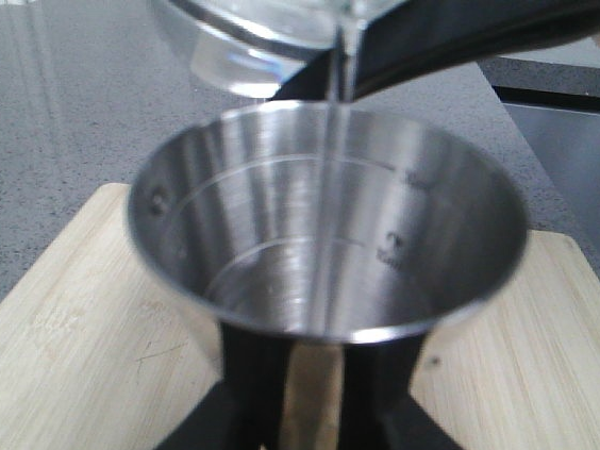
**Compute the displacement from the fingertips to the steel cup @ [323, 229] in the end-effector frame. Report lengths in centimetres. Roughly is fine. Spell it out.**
Zero centimetres right, four centimetres up, two centimetres back.

